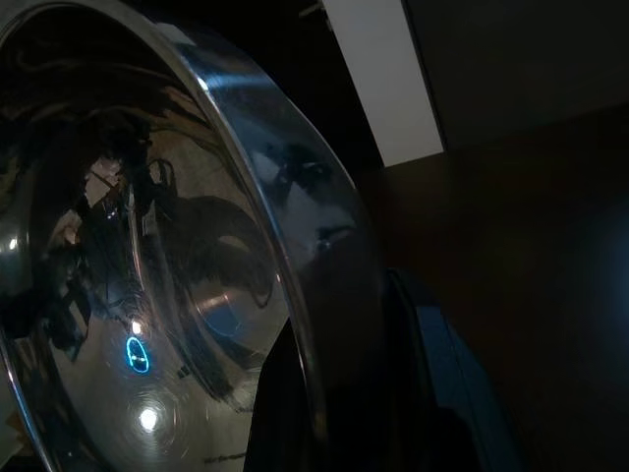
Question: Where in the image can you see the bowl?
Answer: (166, 256)

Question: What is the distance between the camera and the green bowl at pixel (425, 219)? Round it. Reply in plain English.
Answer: The camera can't see the green bowl from here.

